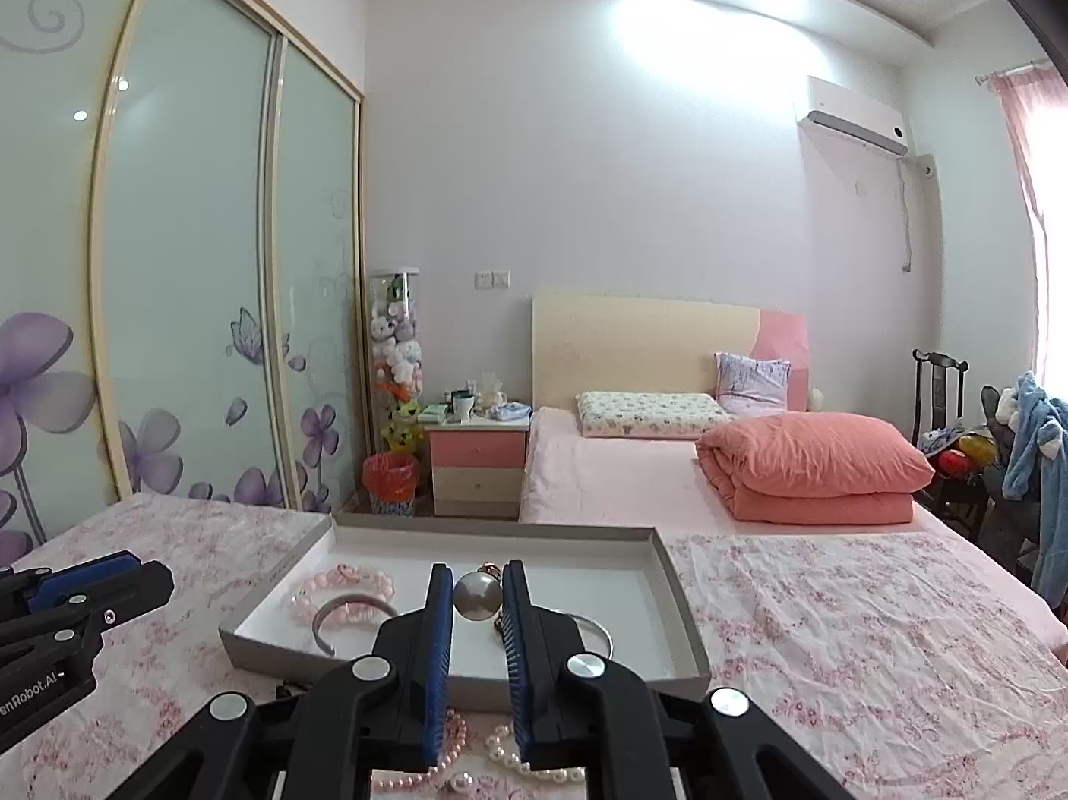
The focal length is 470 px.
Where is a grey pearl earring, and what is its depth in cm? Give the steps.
Position in the image: (476, 594)
Edges: (477, 569), (477, 621)
Span in pixels = 621 − 569 = 52 px
True span ≈ 1.4 cm
Distance = focal length × true span ÷ span in pixels = 470 × 1.4 ÷ 52 = 12.7 cm
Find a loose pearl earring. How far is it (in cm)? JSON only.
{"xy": [459, 783], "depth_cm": 20.1}
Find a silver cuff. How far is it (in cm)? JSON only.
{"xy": [342, 612], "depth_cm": 34.0}
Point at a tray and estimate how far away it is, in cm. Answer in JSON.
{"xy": [684, 612], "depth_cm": 30.1}
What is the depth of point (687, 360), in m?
2.094
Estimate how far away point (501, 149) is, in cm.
198.8
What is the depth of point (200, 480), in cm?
122.8
